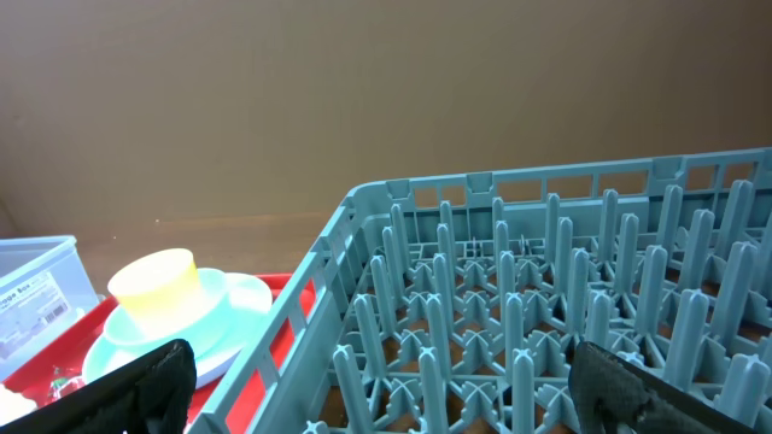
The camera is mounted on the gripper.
to line up with the cup seen at (x=153, y=287), should the gripper go left or right?
=> Left
Which direction, right or left, would a robot push the rack seen at (x=544, y=300) to get it to the cup seen at (x=153, y=287)?
=> Left
